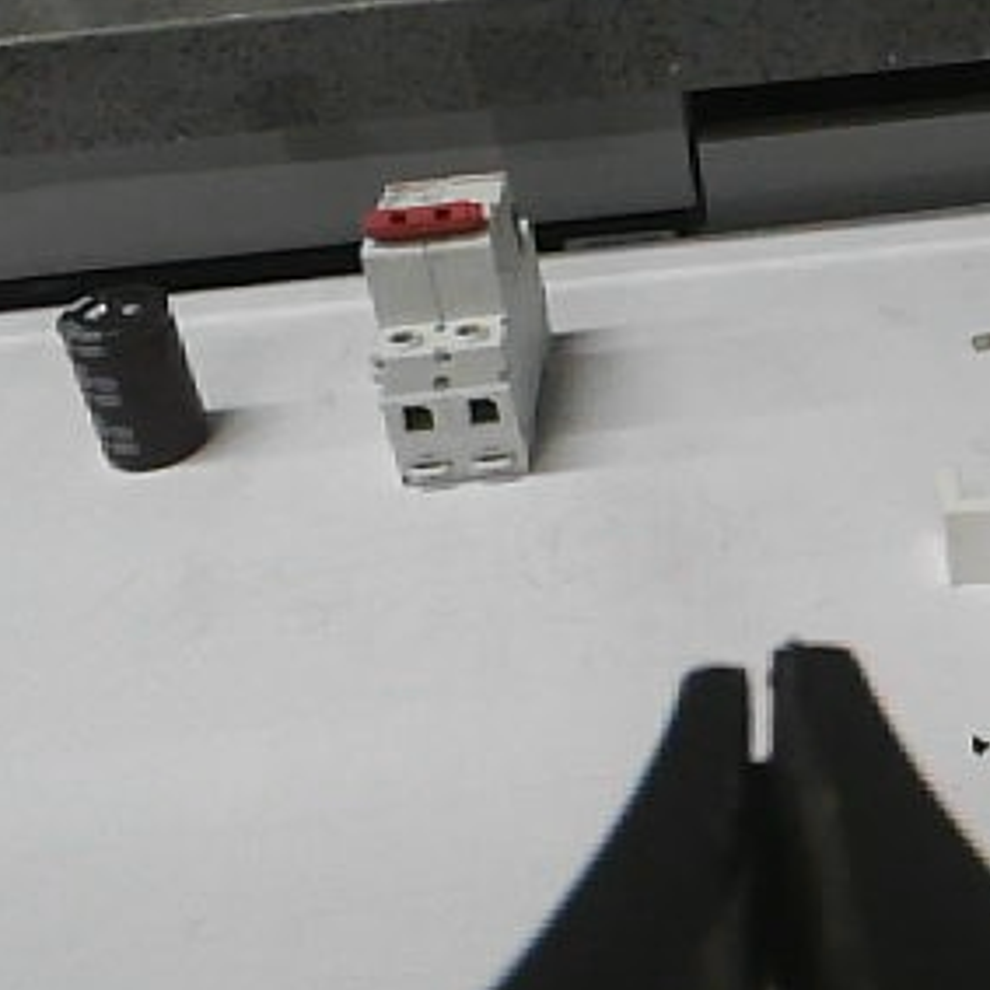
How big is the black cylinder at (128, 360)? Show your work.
Real span ≈ 5.3 cm
Edge pixels: (103, 290), (166, 464)
Span in the image = √((166 - 103)² + (464 - 290)²) = 185 px
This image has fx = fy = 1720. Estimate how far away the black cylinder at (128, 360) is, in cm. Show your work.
Depth = focal length · real span / span in the image = 1720 · 5.3 / 185 = 49.3 cm
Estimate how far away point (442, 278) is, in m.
0.458
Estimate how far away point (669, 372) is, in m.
0.513
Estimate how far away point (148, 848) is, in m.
0.366
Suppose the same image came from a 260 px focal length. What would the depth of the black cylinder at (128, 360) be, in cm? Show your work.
Depth = focal length · real span / span in the image = 260 · 5.3 / 185 = 7.4 cm
